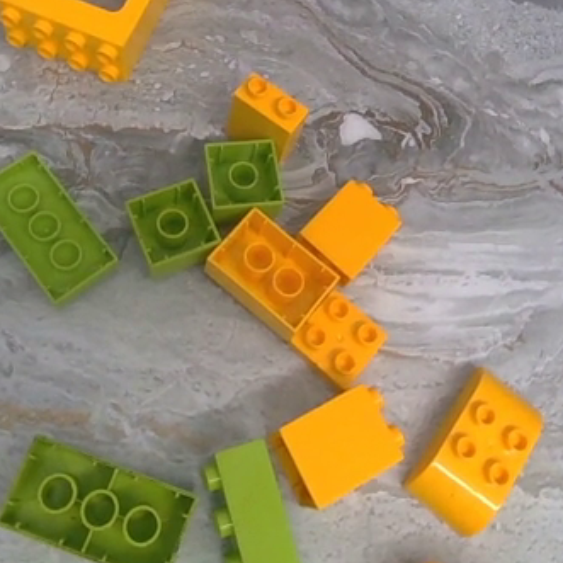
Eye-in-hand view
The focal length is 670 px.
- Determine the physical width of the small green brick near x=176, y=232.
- 1.3 in
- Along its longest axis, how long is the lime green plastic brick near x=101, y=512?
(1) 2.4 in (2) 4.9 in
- (1) 2.4 in
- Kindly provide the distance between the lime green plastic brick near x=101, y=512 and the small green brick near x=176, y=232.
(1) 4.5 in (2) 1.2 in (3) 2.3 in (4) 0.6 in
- (1) 4.5 in
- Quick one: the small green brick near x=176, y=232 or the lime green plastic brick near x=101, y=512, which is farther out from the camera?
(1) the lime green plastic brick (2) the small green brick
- (2) the small green brick
